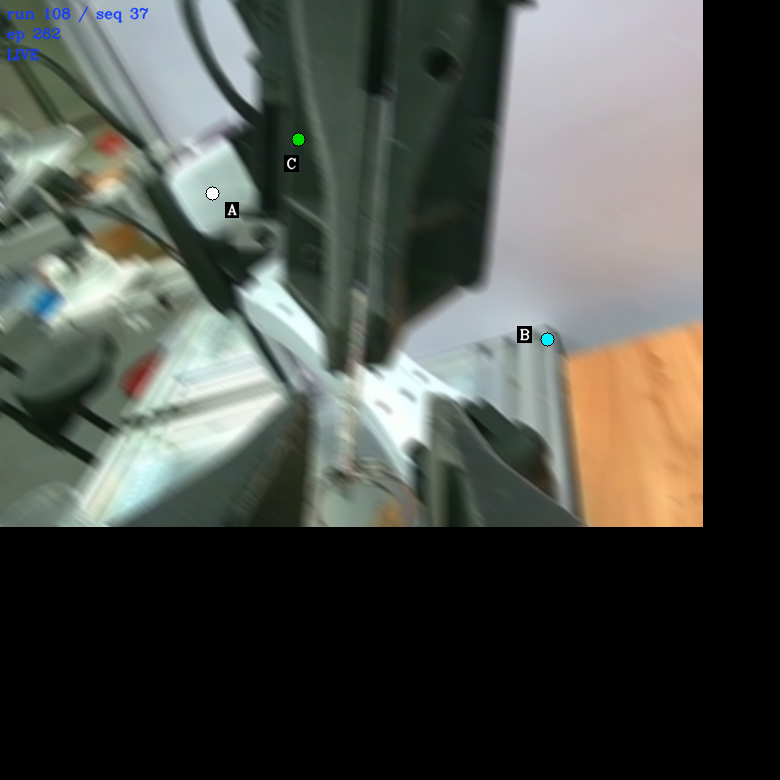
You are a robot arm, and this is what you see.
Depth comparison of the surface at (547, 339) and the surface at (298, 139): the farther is the surface at (547, 339).
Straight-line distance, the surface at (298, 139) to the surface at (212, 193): 12.2 inches.
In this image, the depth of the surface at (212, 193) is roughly 20.5 inches.
